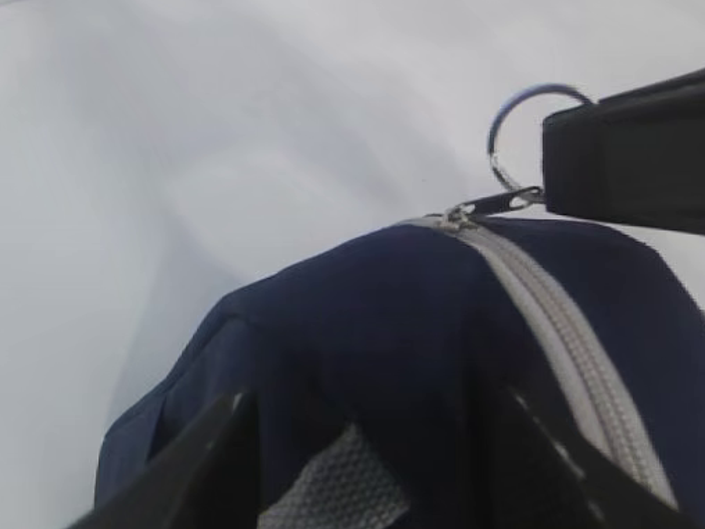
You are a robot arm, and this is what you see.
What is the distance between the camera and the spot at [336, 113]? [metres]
0.453 metres
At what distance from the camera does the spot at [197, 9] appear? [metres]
0.460 metres
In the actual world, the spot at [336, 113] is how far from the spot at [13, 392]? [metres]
0.253 metres
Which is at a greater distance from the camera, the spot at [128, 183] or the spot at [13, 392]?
the spot at [128, 183]
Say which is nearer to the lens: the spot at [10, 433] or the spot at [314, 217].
the spot at [10, 433]
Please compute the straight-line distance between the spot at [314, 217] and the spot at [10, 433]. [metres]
0.193 metres
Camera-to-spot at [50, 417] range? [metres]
0.319 metres
